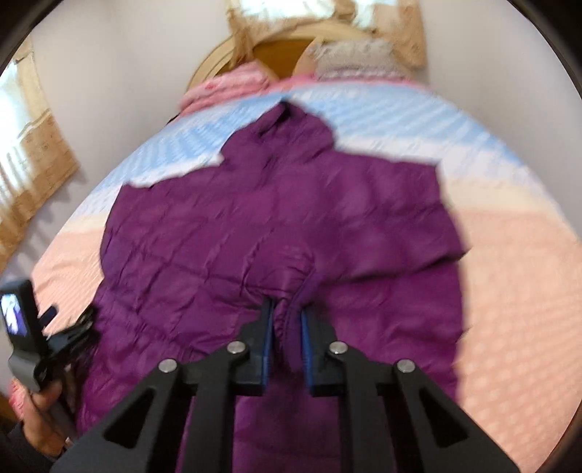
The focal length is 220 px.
How much more remote from the camera is the surface at (414, 136) than the surface at (371, 161)? Measure in millimeters. 87
How much more remote from the camera is the surface at (171, 181) than the surface at (318, 418)? Measure in millimeters. 261
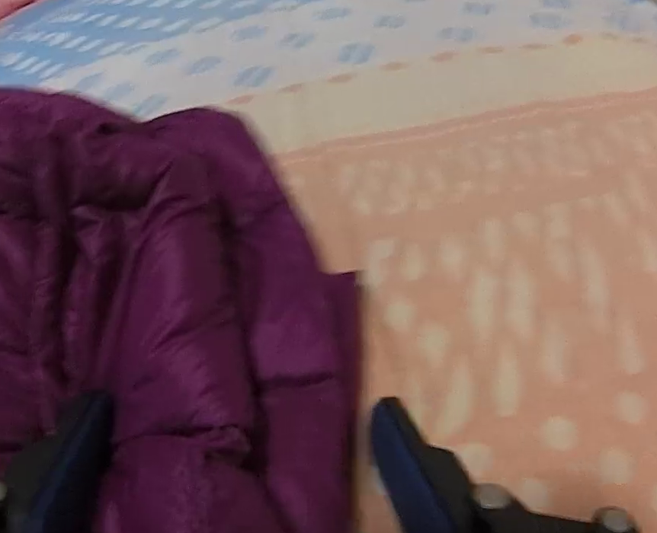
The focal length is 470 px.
How much more remote from the camera is the surface at (437, 379) than the surface at (134, 483)? Measure in millimeters. 38
How much more remote from the camera is the surface at (488, 189) than the surface at (472, 295)? Measure in millimeters. 34
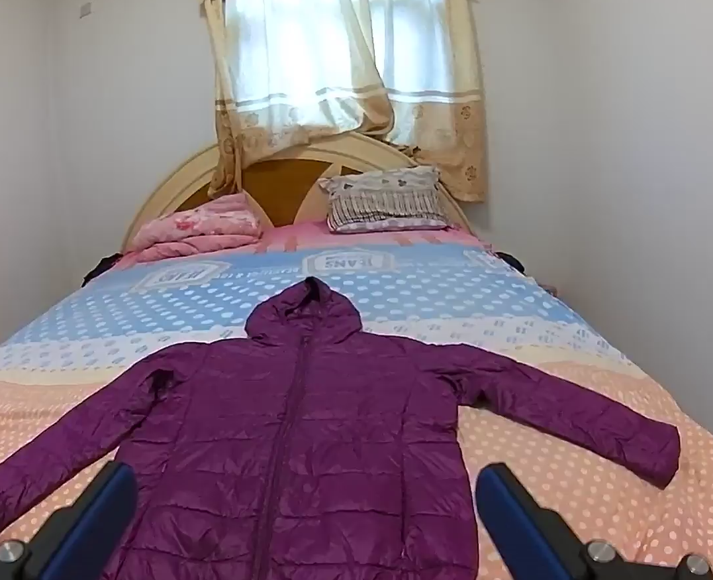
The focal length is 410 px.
How much more remote from the camera is the surface at (315, 223) than the surface at (173, 278)? Measure in millimeters. 742
